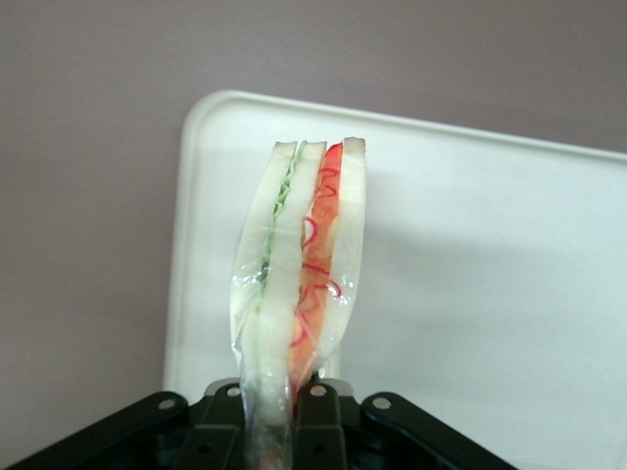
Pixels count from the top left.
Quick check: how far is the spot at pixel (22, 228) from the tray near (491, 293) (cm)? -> It's about 35.8 cm.
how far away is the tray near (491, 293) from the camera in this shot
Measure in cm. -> About 28.3 cm from the camera.
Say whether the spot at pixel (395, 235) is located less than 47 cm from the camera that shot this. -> yes
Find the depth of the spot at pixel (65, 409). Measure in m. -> About 0.319 m.
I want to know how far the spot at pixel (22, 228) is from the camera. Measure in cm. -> Somewhere near 28.8 cm.
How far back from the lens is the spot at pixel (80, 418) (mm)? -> Somewhere near 320 mm.
